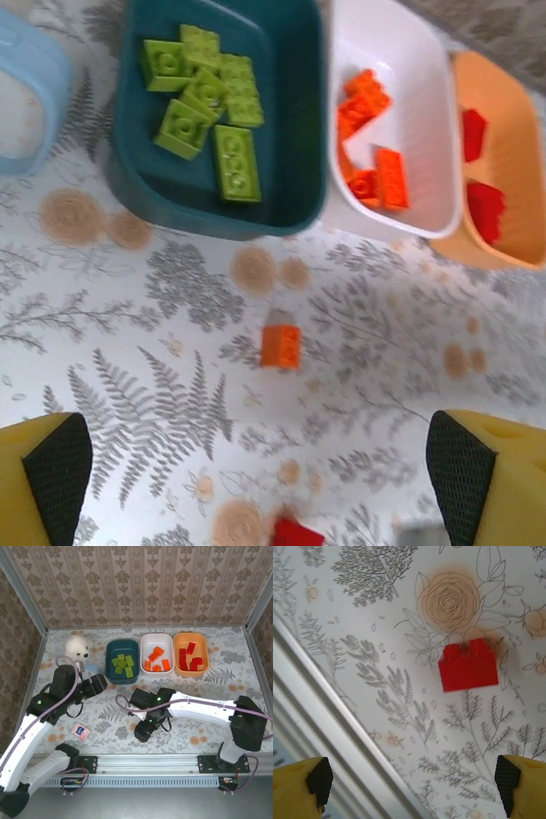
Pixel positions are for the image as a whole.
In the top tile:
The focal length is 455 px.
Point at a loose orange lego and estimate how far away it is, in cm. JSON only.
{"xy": [279, 346], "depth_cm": 34.2}
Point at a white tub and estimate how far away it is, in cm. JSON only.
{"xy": [415, 92], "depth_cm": 49.7}
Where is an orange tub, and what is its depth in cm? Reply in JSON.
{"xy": [519, 186], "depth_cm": 55.3}
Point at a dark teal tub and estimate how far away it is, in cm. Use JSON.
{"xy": [286, 127], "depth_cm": 39.7}
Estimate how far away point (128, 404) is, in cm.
30.4
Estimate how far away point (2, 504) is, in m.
0.06
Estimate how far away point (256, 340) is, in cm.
36.5
